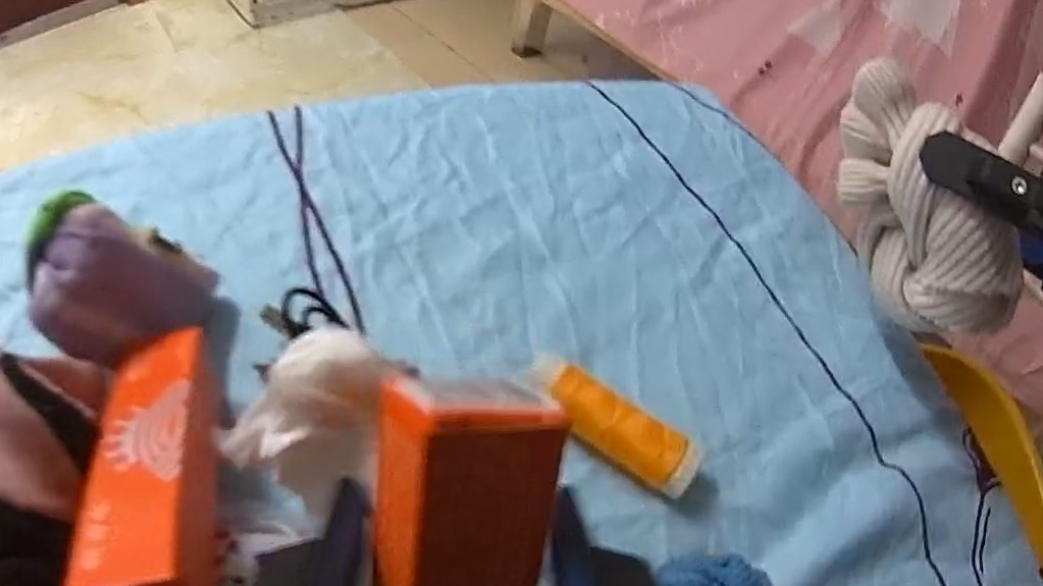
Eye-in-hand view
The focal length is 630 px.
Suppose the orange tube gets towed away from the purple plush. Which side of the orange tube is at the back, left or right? left
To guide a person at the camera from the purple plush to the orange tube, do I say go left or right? right
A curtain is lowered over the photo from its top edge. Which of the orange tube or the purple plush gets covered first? the purple plush
